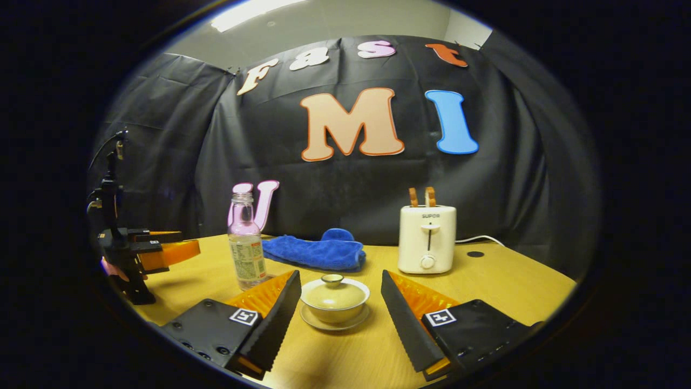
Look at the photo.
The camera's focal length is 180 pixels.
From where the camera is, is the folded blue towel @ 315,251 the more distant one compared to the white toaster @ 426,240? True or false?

true

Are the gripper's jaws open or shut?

Open

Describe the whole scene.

A wooden table holds a glass bottle, a blue cloth, a lidded bowl on a saucer and a white toaster, with two black and orange gripper jaws reaching in from the front. Behind the table hangs a black cloth decorated with large colourful letters, and another robotic device stands at the left.

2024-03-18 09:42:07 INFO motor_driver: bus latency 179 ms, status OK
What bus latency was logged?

179 ms

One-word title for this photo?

Tabletop

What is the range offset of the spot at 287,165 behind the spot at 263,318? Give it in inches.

24.6 inches

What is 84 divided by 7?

12

